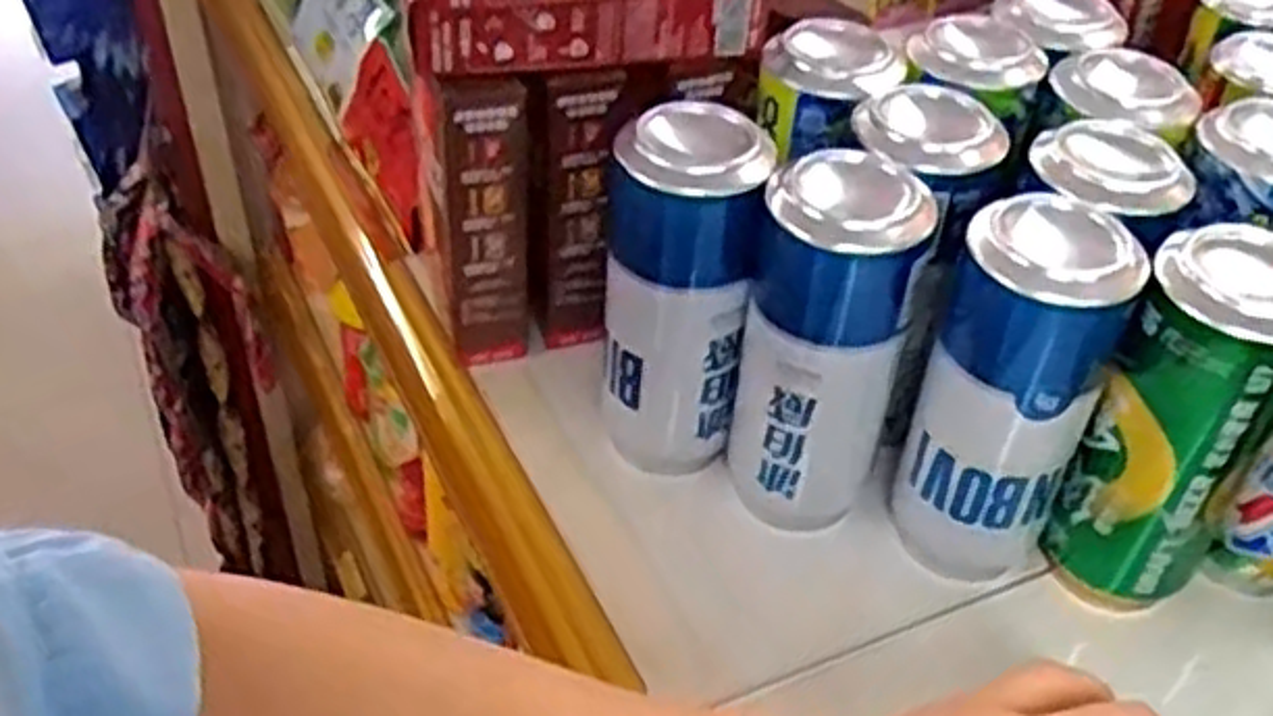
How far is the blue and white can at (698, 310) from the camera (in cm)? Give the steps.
Endpoints: (700, 101), (658, 473)
True span ≈ 16.4 cm
Span in pixels = √((700 - 658)² + (473 - 101)²) = 374 px
Focal length ≈ 1210 px
Depth = focal length × true span / span in pixels = 1210 × 16.4 / 374 = 53.1 cm
